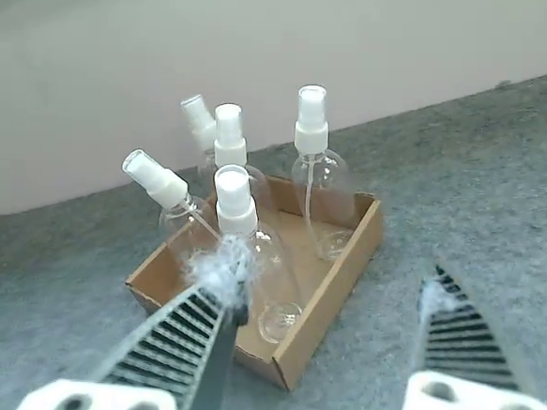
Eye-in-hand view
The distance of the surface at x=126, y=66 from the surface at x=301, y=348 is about 33.8 cm.
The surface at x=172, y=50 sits 43.3 cm from the camera.
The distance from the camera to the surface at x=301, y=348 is 27.0 cm.
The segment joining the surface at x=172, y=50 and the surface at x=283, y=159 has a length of 16.4 cm.
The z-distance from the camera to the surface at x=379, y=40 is 43.8 cm.
